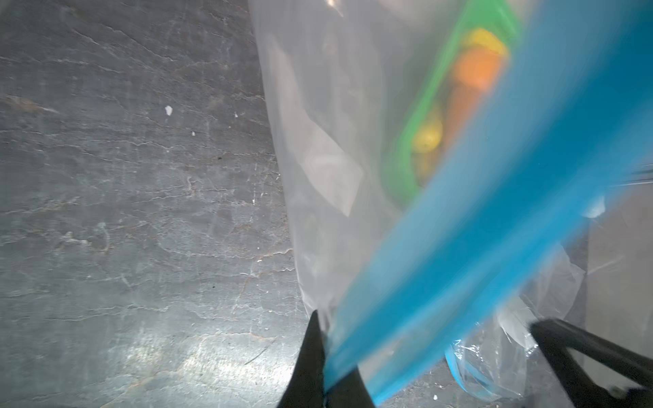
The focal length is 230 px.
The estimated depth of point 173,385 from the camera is 9.3in.
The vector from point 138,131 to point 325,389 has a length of 11.7in.
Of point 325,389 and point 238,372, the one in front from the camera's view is point 325,389.
